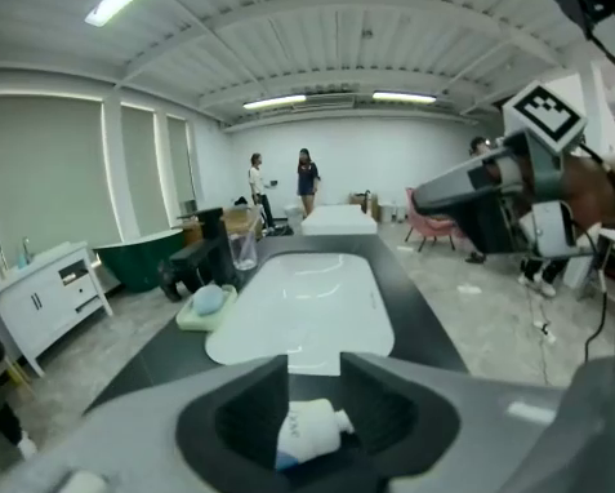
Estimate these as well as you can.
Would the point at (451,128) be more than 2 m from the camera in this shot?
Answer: yes
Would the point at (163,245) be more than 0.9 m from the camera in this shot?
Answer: yes
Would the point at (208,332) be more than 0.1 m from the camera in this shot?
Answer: yes
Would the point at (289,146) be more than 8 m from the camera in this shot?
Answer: no
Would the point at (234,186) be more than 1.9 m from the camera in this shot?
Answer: yes
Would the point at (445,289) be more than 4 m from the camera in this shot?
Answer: no
